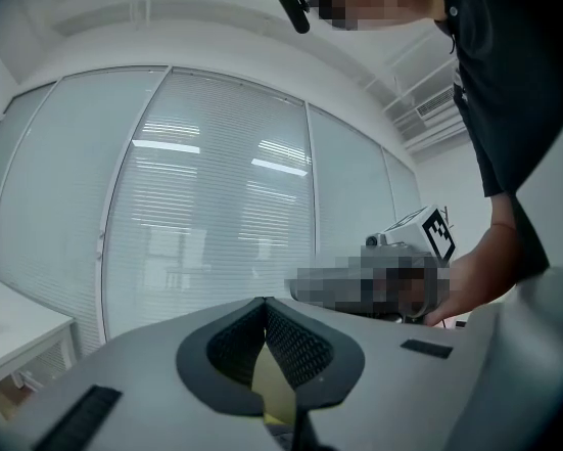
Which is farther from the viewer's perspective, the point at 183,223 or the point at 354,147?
the point at 354,147

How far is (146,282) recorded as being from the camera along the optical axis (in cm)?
50.9

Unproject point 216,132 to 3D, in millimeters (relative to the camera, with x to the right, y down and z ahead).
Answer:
(-365, -537, 751)

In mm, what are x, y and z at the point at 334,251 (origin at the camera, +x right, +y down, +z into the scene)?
(349, 167, 990)

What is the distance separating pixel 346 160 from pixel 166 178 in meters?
1.309

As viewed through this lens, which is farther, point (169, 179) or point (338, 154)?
point (338, 154)

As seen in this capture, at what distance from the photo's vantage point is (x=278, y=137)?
93.2 cm

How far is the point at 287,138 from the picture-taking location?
965 mm

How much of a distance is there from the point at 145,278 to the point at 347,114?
2.173 metres

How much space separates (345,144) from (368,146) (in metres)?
0.418

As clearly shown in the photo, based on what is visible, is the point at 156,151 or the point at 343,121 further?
the point at 343,121

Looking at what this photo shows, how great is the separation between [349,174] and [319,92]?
3.079ft

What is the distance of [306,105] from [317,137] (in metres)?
0.333

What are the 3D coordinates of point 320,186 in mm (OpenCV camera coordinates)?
(264, -260, 1014)

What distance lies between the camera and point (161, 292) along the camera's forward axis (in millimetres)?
537

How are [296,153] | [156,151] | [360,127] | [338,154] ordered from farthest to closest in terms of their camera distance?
[360,127], [338,154], [296,153], [156,151]

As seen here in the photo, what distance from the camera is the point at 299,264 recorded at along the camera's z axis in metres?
0.868

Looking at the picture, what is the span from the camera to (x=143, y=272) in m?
0.510

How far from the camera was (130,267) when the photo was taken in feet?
1.580

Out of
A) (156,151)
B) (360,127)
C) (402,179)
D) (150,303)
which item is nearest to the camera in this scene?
(150,303)

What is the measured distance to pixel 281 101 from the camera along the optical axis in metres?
1.012

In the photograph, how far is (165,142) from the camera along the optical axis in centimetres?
61.2

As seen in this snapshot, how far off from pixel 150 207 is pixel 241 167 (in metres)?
0.505
